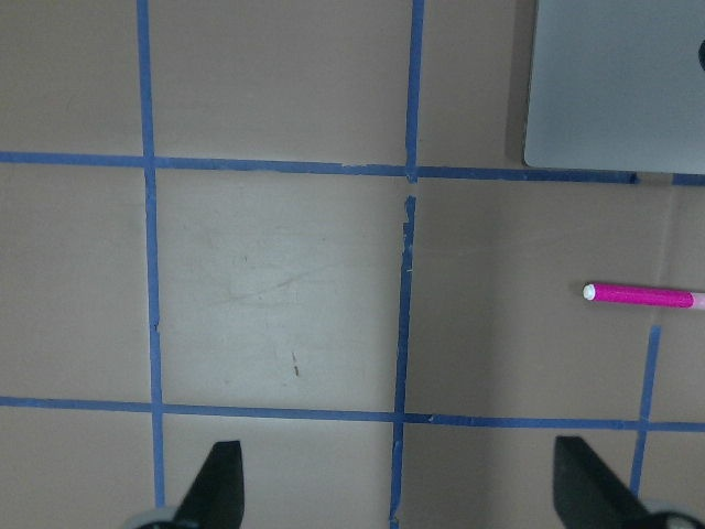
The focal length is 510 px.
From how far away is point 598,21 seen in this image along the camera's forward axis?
43.2 cm

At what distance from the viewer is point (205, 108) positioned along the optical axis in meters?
0.461

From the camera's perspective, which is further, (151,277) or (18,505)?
(18,505)

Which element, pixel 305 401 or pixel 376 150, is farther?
pixel 305 401

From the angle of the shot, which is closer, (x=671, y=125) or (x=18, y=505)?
(x=671, y=125)

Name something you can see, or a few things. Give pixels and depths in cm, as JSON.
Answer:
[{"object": "pen", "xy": [644, 293], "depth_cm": 47.3}]

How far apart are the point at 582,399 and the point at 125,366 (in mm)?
453

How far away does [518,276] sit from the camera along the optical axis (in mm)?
482

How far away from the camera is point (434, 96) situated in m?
0.455

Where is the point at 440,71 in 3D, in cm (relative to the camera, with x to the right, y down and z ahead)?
(7.5, -17.3, 45.1)

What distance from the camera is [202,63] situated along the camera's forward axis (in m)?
0.454

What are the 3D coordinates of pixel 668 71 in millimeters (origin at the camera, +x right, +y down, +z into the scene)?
(269, -168, 438)

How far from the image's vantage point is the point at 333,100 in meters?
0.458

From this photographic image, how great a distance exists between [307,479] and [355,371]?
127 mm

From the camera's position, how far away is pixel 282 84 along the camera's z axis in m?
0.456

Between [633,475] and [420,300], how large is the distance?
28.5 cm

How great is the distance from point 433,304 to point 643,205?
21.2 centimetres

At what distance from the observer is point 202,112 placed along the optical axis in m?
0.462
